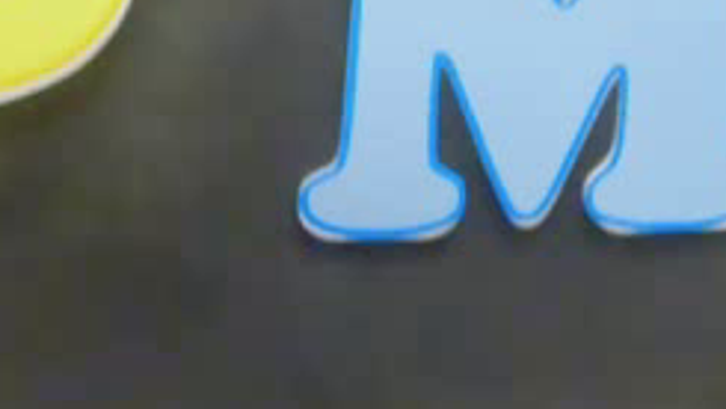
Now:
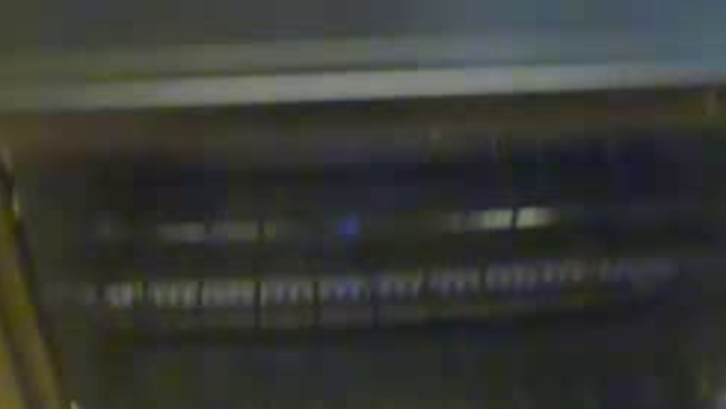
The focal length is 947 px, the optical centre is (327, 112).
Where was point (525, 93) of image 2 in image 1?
out of view
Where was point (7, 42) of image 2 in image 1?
out of view
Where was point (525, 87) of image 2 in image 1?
out of view
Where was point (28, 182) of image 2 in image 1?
out of view
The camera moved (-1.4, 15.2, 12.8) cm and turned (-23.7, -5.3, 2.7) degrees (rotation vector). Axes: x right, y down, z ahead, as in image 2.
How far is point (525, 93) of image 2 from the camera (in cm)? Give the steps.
In image 1: out of view, so can't triangulate
Depth: about 24.1 cm
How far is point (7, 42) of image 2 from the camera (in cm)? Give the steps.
In image 1: out of view, so can't triangulate
Depth: about 27.7 cm
